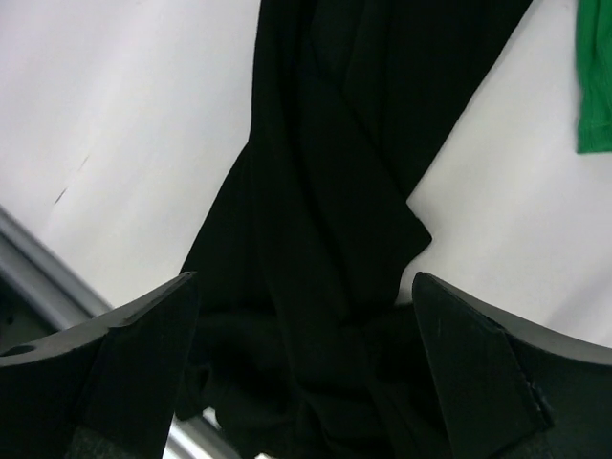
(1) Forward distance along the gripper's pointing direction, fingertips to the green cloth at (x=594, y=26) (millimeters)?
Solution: It's 148 mm.
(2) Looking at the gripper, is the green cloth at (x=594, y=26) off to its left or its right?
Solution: Pretty sure it's right.
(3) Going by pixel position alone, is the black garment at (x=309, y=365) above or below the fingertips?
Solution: In the image, the black garment at (x=309, y=365) is below the fingertips.
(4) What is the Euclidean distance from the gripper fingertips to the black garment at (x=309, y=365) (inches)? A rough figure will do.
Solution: That's about 4 in.
